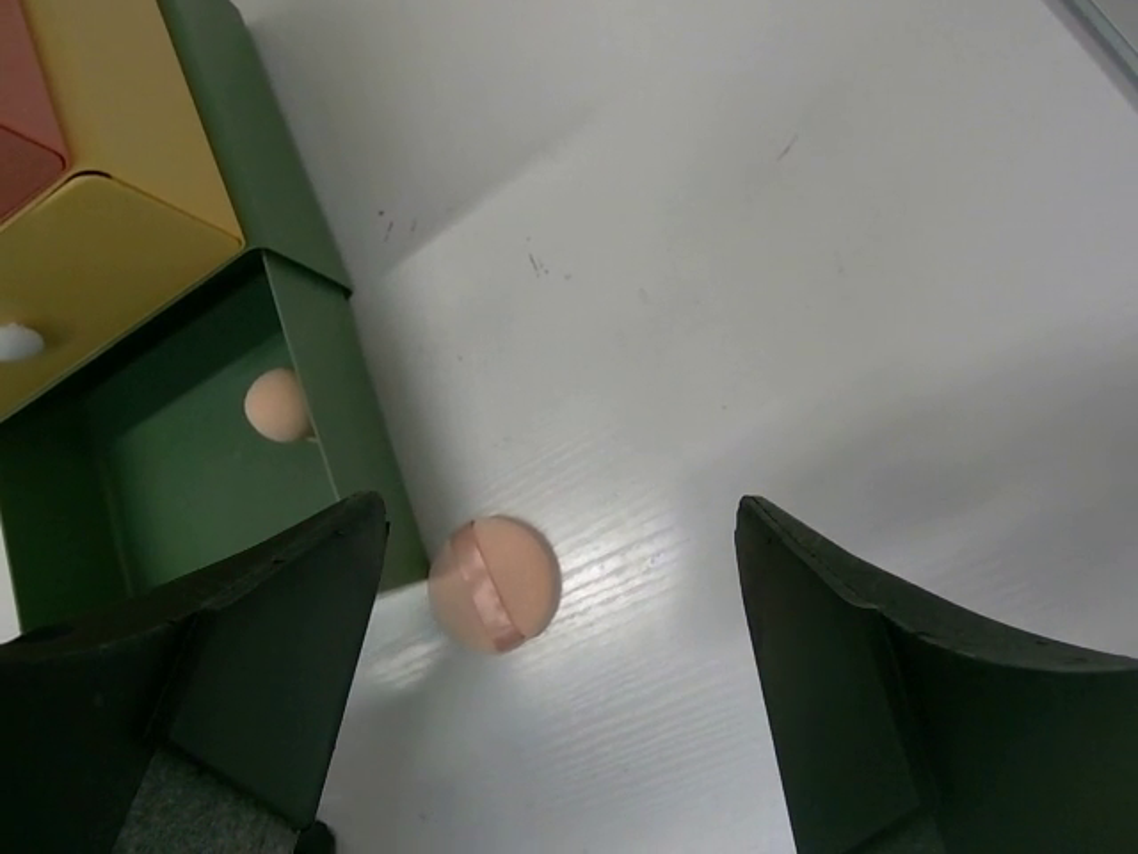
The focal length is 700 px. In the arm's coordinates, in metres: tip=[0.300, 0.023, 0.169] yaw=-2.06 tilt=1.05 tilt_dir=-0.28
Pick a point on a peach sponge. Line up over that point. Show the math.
Peach sponge: at (495, 582)
Spot straight below the gripper: (697, 517)
Error right in the picture ≈ -0.087 m
Error up in the picture ≈ -0.028 m
Picture right, in the arm's axes = (cos(yaw), sin(yaw)) = (cos(-2.06), sin(-2.06)) = (-0.470, -0.883)
Picture up, in the arm's axes = (-sin(yaw), cos(yaw)) = (0.883, -0.470)
Move = error right × picture right + error up × picture up = -0.087 × (-0.470, -0.883) + (-0.028) × (0.883, -0.470) = (0.016, 0.090) m
New position = tip + move = (0.300, 0.023) + (0.016, 0.090) = (0.316, 0.113) m
Distance to move = √(0.016² + 0.090²) = 0.091 m
Already lined up (within 0.02 m)? 0.091 ≥ 0.02, so no
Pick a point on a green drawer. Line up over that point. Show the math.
Green drawer: at (338, 401)
Spot straight below the gripper: (697, 517)
Error right in the picture ≈ -0.150 m
Error up in the picture ≈ 0.049 m
Picture right, in the arm's axes = (cos(yaw), sin(yaw)) = (cos(-2.06), sin(-2.06)) = (-0.470, -0.883)
Picture up, in the arm's axes = (-sin(yaw), cos(yaw)) = (0.883, -0.470)
Move = error right × picture right + error up × picture up = -0.150 × (-0.470, -0.883) + 0.049 × (0.883, -0.470) = (0.114, 0.109) m
New position = tip + move = (0.300, 0.023) + (0.114, 0.109) = (0.414, 0.132) m
Distance to move = √(0.114² + 0.109²) = 0.158 m
Already lined up (within 0.02 m)? 0.158 ≥ 0.02, so no
